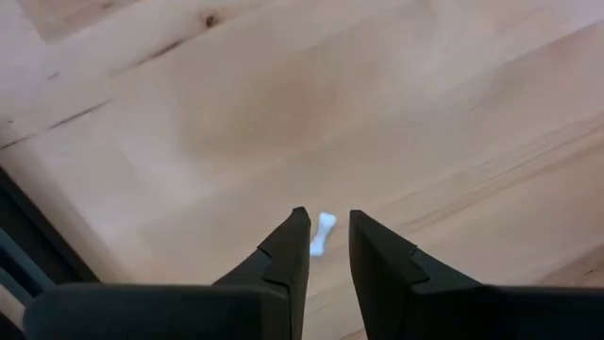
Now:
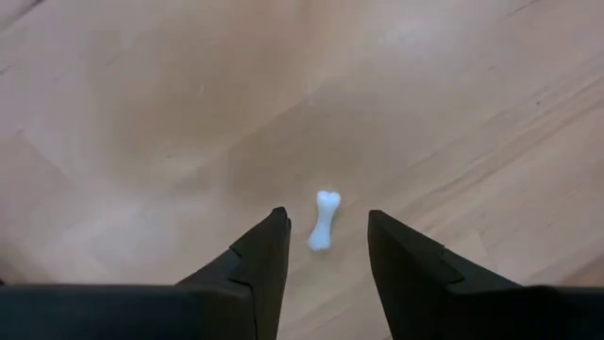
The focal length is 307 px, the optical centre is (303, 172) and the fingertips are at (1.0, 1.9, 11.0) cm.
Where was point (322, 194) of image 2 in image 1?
[323, 214]
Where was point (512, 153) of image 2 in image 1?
[463, 204]
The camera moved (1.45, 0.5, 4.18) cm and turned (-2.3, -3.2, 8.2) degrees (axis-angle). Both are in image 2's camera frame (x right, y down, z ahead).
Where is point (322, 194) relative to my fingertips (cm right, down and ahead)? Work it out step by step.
Same point in image 1: (323, 214)
Lens distortion: small
Without the rotation = (323, 214) rotated by (2.3, 3.2, -8.2) degrees = (345, 197)
Disparity in x = 345 − 322 = 23 px
Pixels from centre = 345 − 303 = 42 px
Depth = (focal length × move right − pixels from centre × move ahead) / disparity = (307 × 1.45 − 42 × 4.18) / 23 = (445.15 − 175.56) / 23 = 269.59 / 23 = 11.7 cm
Right of the camera = (x − centre x) × depth / focal length = (322 − 303) × 11.7 / 307 = 0.7 cm
Down from the camera = (y − centre y) × depth / focal length = (194 − 172) × 11.7 / 307 = 0.8 cm
From the fingertips = (right, down, depth) − fingertips = (0.7, 0.8, 11.7) − (1.0, 1.9, 11.0) = (-0.3, -1.1, 0.7) cm
Between the fingers? maybe
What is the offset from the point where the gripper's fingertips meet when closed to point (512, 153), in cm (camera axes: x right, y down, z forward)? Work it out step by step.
Same point in image 1: (463, 204)
Lens distortion: small
Without the rotation = (463, 204) rotated by (2.3, 3.2, -8.2) degrees = (487, 167)
Disparity in x = 487 − 512 = -25 px
Pixels from centre = 487 − 303 = 184 px
Depth = (focal length × move right − pixels from centre × move ahead) / disparity = (307 × 1.45 − 184 × 4.18) / (-25) = (445.15 − 769.12) / (-25) = -323.97 / (-25) = 13.0 cm
Right of the camera = (x − centre x) × depth / focal length = (512 − 303) × 13.0 / 307 = 8.9 cm
Down from the camera = (y − centre y) × depth / focal length = (153 − 172) × 13.0 / 307 = -0.8 cm
From the fingertips = (right, down, depth) − fingertips = (8.9, -0.8, 13.0) − (1.0, 1.9, 11.0) = (7.9, -2.7, 2.0) cm
Between the fingers? no
